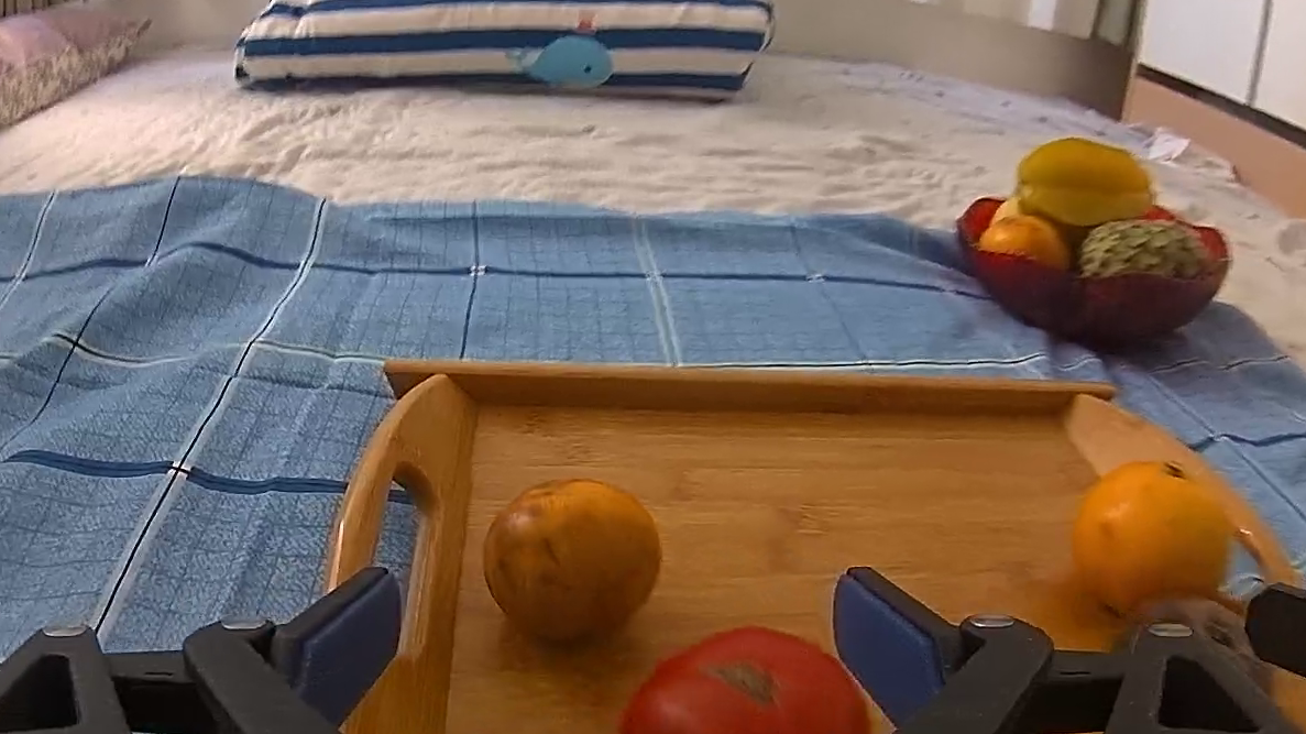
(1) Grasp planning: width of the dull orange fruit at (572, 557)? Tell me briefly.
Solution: Maybe 5.4 centimeters.
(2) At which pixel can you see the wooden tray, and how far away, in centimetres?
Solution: (792, 456), 35.2 centimeters
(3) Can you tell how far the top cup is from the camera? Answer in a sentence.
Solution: I don't see the top cup anywhere in the frame.
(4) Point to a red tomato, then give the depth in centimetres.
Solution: (745, 714), 18.7 centimeters
